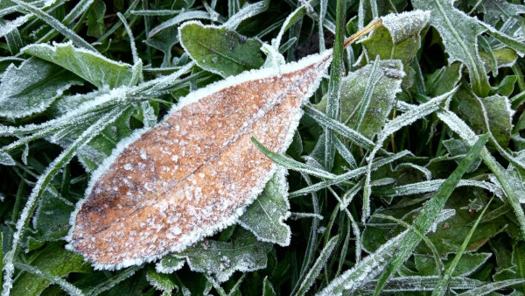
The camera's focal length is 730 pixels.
- What depth would a depth sensor at the camera report for the broad green leaf at (85, 64)?
[A] 86 mm
[B] 130 mm
[C] 199 mm
- C
- camera to the blade of grass crossing leaf at (292, 162) distance pls
[A] 101 mm
[B] 188 mm
[C] 348 mm
[D] 55 mm
- B
